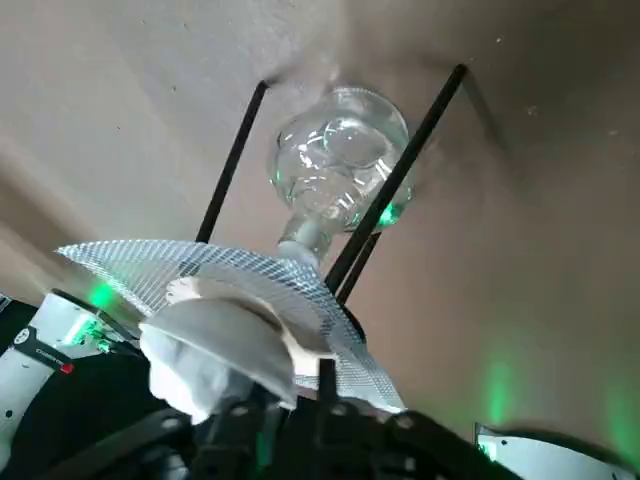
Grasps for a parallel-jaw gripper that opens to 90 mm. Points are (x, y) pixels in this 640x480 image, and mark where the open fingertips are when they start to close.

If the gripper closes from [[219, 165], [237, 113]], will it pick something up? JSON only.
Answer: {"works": true}

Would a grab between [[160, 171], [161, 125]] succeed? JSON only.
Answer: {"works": false, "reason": "misses"}

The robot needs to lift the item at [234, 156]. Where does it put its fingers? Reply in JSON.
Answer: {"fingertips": [[236, 125], [242, 172]]}

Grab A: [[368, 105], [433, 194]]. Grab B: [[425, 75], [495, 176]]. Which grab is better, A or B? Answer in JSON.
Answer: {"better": "A", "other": "misses"}

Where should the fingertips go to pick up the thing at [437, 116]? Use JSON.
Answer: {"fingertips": [[399, 120], [436, 172]]}

